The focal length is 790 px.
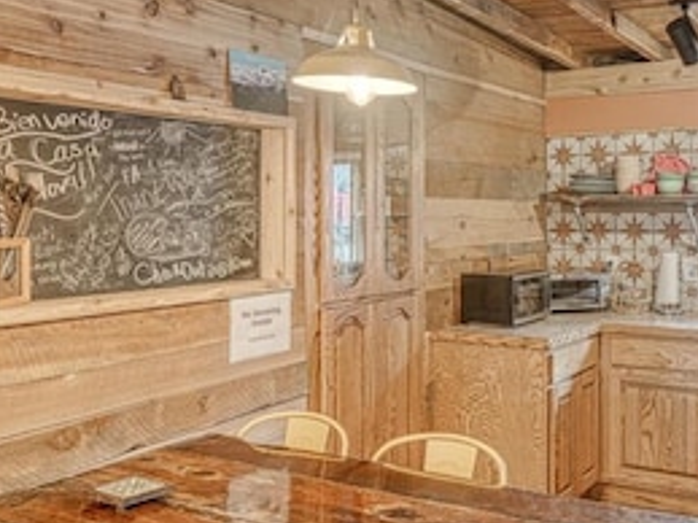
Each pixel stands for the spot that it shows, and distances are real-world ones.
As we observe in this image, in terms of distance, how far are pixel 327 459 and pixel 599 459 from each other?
2.04 metres

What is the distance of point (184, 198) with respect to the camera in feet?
8.82

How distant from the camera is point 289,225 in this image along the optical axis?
2980 mm

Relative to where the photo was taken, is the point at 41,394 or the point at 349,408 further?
the point at 349,408

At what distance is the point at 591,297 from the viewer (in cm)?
411

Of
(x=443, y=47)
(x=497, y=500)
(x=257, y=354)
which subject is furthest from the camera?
(x=443, y=47)

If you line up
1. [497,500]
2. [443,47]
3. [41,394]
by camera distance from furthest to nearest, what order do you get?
[443,47]
[41,394]
[497,500]

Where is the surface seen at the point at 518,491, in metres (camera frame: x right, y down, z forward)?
(0.44, 0.59, 2.03)

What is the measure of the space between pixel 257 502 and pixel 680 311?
9.33 ft

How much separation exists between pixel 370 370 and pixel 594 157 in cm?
196

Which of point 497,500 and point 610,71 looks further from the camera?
point 610,71

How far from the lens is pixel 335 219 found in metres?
3.21

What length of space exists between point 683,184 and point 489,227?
1079mm

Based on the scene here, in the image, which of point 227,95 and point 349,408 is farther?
point 349,408

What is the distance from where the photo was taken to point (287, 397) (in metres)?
3.04

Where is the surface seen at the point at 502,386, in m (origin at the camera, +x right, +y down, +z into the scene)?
(0.70, 0.56, 3.55)

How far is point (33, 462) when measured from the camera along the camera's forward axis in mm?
2365

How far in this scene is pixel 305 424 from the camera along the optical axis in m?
2.78

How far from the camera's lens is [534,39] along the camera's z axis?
3906 millimetres

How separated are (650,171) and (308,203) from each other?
6.93 feet

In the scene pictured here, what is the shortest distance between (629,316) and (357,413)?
1.58 meters

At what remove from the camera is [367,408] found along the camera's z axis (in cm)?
339

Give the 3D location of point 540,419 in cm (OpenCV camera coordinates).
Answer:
(85, 69, 345)
